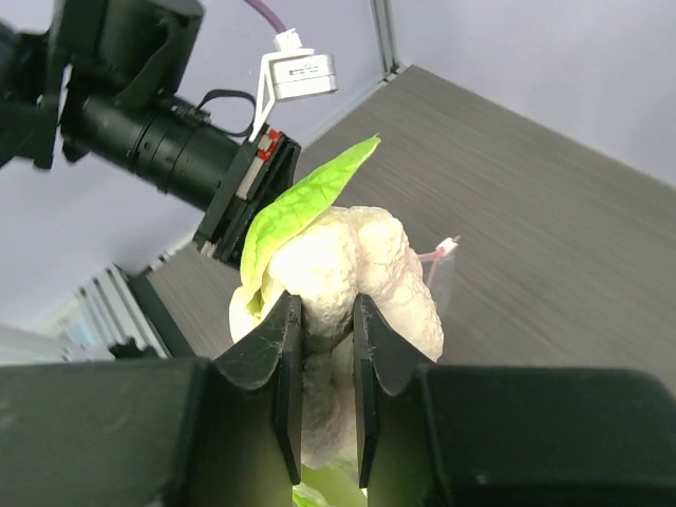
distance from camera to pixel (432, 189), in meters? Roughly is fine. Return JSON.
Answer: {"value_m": 0.71}
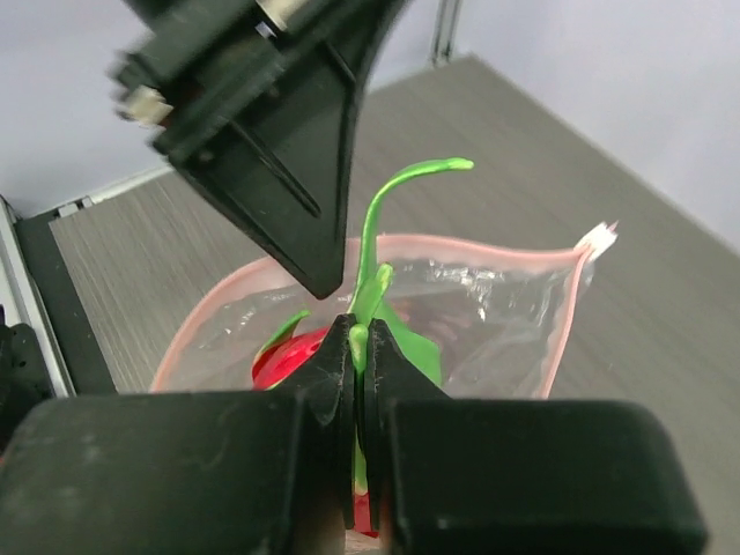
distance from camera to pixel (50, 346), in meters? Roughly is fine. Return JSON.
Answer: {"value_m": 0.47}
